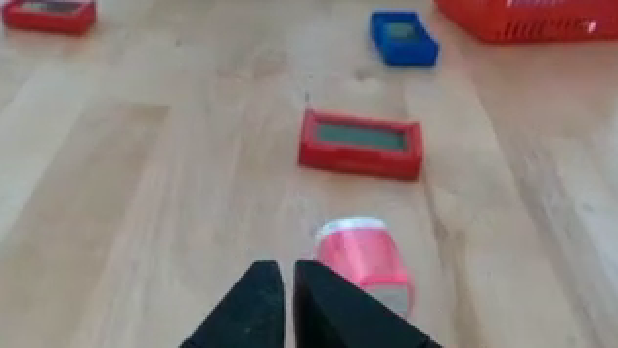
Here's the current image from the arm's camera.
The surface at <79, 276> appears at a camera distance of 247mm.
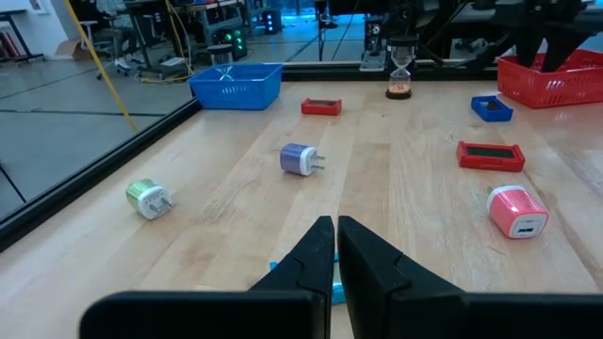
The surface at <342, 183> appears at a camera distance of 336mm.
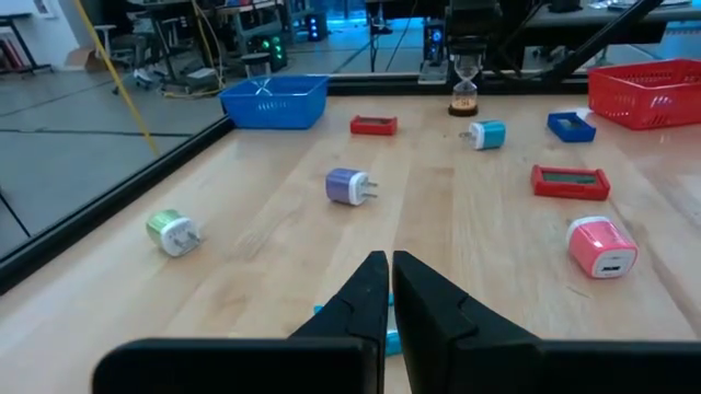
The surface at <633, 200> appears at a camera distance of 323mm.
